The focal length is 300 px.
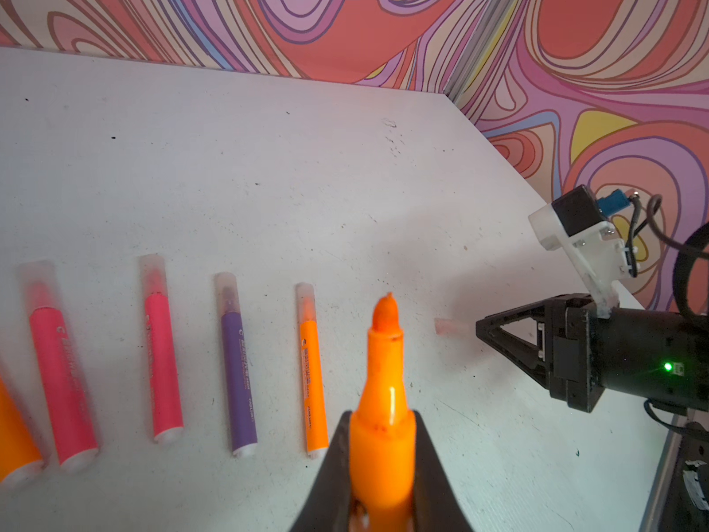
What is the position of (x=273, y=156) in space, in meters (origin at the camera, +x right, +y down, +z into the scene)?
(-0.102, -0.132, 0.391)

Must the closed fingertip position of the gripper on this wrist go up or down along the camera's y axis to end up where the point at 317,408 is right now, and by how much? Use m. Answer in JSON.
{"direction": "down", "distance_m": 0.054}

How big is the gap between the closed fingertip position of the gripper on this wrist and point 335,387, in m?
0.168

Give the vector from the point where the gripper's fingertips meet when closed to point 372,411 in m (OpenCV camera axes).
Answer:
(-0.003, -0.016, -0.024)

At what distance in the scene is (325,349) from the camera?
272 millimetres

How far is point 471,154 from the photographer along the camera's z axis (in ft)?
1.960

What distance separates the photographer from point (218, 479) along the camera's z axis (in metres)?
0.199

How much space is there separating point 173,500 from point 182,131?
1.108 feet

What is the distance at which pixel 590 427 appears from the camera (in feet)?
1.028

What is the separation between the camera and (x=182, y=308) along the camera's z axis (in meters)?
0.251

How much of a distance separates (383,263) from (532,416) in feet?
0.717

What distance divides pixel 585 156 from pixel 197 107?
700mm

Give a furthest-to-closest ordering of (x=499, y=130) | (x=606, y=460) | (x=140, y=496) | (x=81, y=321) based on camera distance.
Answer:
(x=499, y=130) → (x=606, y=460) → (x=81, y=321) → (x=140, y=496)

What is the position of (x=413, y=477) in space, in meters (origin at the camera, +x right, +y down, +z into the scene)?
(0.013, 0.045, 0.067)

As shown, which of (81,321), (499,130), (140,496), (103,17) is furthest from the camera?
(499,130)

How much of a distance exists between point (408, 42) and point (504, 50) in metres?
0.241

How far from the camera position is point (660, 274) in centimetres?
51.9

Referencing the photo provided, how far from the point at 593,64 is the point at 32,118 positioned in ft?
2.726

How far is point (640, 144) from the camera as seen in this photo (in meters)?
0.502

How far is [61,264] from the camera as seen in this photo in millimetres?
240

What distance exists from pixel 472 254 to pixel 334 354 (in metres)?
0.254

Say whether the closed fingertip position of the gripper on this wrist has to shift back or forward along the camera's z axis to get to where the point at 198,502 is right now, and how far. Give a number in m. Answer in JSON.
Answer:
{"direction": "forward", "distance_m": 0.095}

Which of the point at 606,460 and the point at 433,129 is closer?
the point at 606,460

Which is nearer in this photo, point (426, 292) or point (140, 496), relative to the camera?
point (140, 496)

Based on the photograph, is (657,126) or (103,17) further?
(657,126)

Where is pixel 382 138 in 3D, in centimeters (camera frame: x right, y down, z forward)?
(5.0, -20.8, 51.1)

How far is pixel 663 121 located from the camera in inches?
18.53
